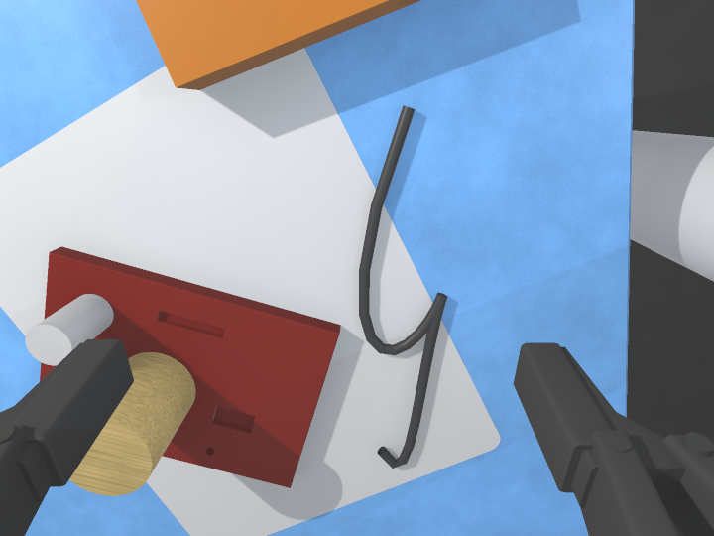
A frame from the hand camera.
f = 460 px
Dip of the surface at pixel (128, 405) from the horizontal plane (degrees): 90 deg
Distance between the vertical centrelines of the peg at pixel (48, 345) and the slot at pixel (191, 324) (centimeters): 5.7 centimetres
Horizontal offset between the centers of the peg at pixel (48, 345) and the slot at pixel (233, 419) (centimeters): 10.6 centimetres
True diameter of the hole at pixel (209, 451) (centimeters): 0.6 centimetres
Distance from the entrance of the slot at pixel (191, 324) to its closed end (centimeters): 0.3 centimetres
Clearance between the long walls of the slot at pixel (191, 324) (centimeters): 0.7 centimetres
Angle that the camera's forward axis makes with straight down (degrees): 19 deg
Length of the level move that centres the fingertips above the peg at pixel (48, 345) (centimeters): 15.7 centimetres
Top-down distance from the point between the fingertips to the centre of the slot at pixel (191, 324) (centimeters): 10.9 centimetres
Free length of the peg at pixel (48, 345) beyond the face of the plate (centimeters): 4.0 centimetres
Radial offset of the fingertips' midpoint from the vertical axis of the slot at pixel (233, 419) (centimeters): 14.4 centimetres
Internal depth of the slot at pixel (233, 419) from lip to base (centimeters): 0.4 centimetres
